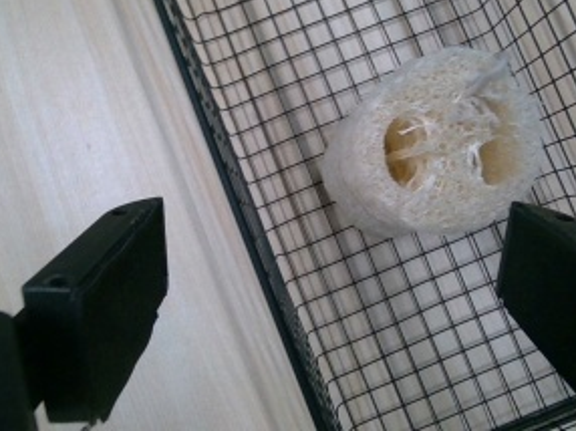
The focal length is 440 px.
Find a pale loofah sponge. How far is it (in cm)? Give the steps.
Position in the image: (429, 162)
Edges: (381, 84), (490, 221)
Span in the image = sqrt((490 - 381)^2 + (221 - 84)^2) = 175 px
True span ≈ 5.9 cm
Depth = focal length * true span / span in the image = 440 * 5.9 / 175 = 14.8 cm
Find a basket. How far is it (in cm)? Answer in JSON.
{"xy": [295, 23], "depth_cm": 23.0}
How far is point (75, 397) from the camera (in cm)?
6.6
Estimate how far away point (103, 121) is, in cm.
22.7
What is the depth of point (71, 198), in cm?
22.4
